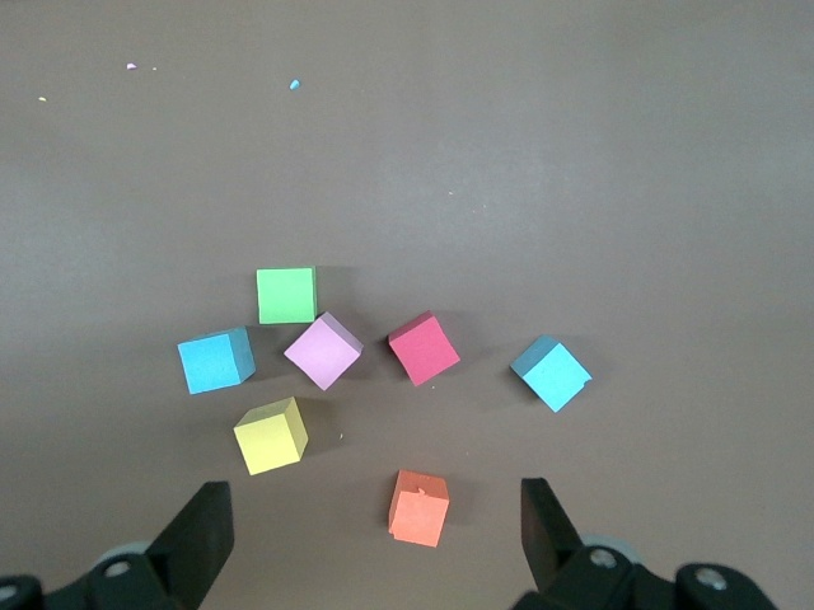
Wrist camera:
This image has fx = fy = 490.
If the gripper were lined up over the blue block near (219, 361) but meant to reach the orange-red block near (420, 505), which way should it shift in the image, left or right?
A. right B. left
A

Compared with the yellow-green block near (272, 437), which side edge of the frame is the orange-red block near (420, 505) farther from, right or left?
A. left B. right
A

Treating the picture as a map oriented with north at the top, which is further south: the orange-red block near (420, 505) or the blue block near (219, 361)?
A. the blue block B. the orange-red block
B

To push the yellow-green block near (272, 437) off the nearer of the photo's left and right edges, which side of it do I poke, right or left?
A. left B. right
B

